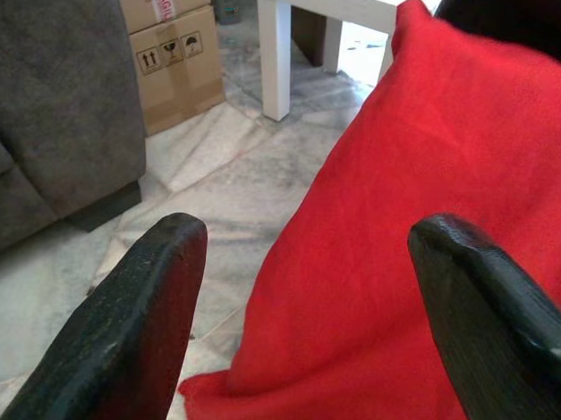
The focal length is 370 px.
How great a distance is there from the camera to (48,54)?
470 millimetres

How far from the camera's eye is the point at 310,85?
1.019 meters

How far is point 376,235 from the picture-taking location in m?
0.271

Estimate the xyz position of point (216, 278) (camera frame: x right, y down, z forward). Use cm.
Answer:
(-11.7, 12.5, 66.4)

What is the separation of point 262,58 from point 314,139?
0.732 feet

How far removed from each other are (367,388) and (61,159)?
0.548 metres

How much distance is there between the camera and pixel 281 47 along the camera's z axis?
780 mm

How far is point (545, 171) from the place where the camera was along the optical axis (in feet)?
0.670

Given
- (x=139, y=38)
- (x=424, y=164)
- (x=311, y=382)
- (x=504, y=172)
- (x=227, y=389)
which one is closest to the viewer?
(x=504, y=172)

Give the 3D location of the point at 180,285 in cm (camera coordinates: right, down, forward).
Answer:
(-2.2, 1.6, 7.9)

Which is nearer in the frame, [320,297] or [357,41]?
[320,297]

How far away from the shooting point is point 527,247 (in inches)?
8.13

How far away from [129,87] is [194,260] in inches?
22.31

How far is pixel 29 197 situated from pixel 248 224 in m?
0.374

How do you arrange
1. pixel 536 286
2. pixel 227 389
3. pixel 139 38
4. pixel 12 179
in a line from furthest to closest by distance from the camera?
pixel 139 38
pixel 12 179
pixel 227 389
pixel 536 286

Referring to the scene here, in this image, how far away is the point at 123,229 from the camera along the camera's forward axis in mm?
734

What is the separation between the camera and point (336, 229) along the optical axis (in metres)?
0.298

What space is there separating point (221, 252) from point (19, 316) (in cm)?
35.6

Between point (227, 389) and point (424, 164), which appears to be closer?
point (424, 164)

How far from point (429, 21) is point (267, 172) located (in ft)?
1.875

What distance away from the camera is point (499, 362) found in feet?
0.204

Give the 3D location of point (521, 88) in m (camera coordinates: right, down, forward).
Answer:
(0.146, -0.074, 0.217)

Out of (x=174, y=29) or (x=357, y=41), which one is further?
(x=357, y=41)
